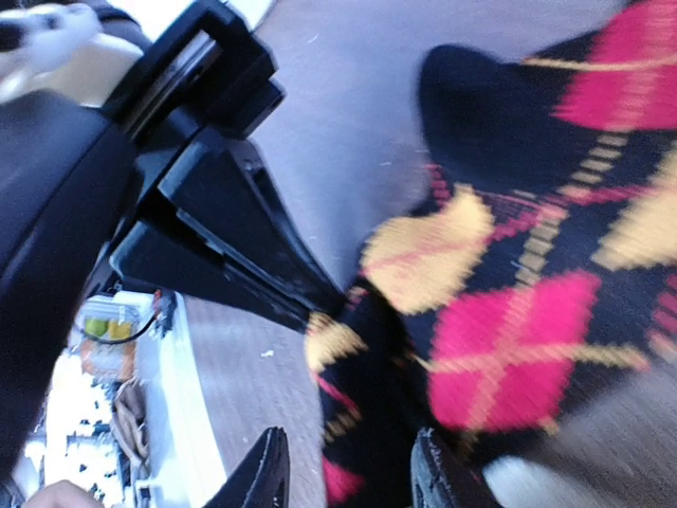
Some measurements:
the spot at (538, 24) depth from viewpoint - 8.2 centimeters
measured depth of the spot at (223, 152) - 8.3 centimeters
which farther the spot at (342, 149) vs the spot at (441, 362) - the spot at (342, 149)
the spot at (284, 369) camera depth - 17.0 centimeters
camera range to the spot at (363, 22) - 16.0 centimeters
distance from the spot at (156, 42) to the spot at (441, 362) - 11.4 centimeters
